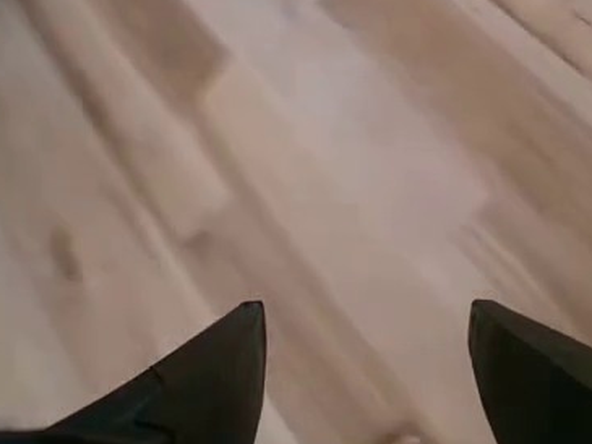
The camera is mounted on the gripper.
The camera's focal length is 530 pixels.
How far would I have to move to get from point (112, 331) to point (263, 138) in a straight line, in cm? 13.3 cm
I'm wondering how far point (547, 407) is from point (409, 70). Give it in cm. 16.0 cm
What's the distance to point (265, 180) from the camera position, in cm? 24.0 cm
please estimate depth for point (232, 21)
Give it in cm. 25.7 cm
